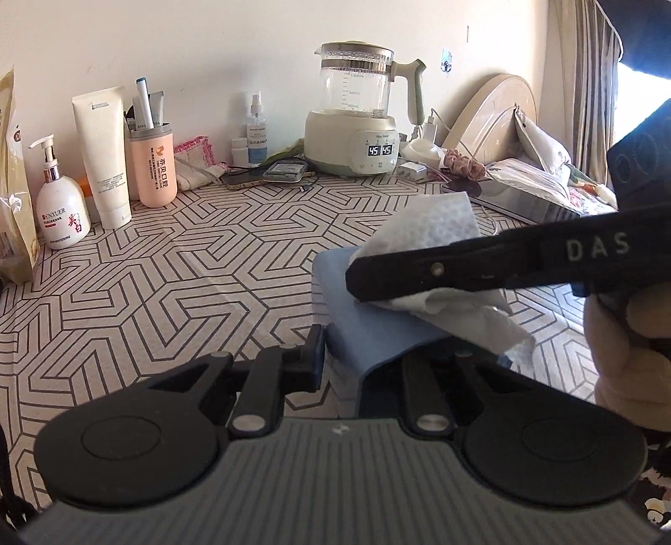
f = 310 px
<question>Estimate depth: the blue container at column 361, row 327. (in centimeters)</question>
<answer>11.2 cm</answer>
<question>How far is the kettle at column 356, row 112 from me, looking through this camera (centimeters)?</question>
<answer>47.0 cm</answer>
<question>Tell me how far into the scene the table at column 176, row 268 sits, measured from the camera. (in centimeters)</question>
<answer>27.3 cm</answer>
<question>Is the point at column 146, row 184 less than 20 cm away from where the picture was taken?</question>
<answer>nope</answer>
<question>Let me know whether the point at column 413, row 158 is farther from the camera than 140 cm.</question>
<answer>nope</answer>
